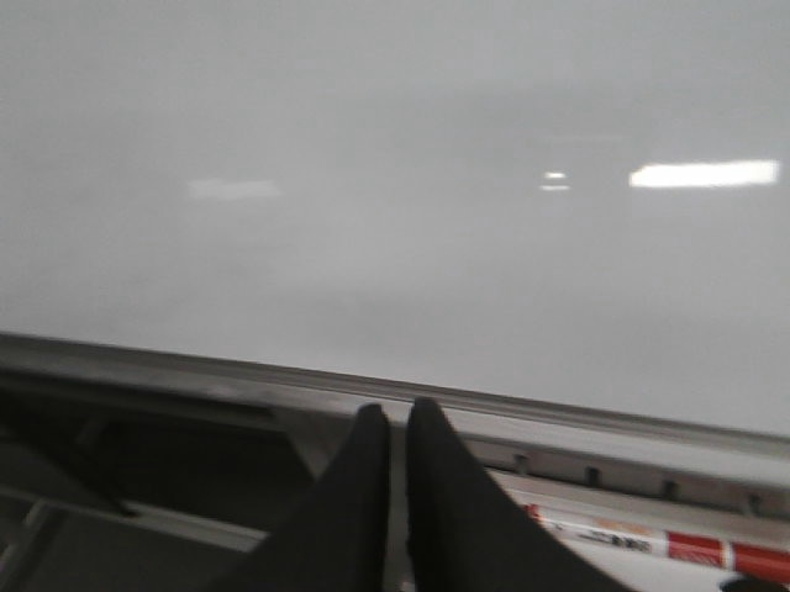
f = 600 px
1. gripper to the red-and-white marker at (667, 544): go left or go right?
Right.
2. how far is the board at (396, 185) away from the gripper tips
14.2 centimeters.
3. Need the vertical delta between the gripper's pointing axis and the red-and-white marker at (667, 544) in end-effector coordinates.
Down 19.3 centimeters.
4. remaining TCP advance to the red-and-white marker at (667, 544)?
17.4 centimeters.
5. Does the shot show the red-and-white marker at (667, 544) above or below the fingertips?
Below.
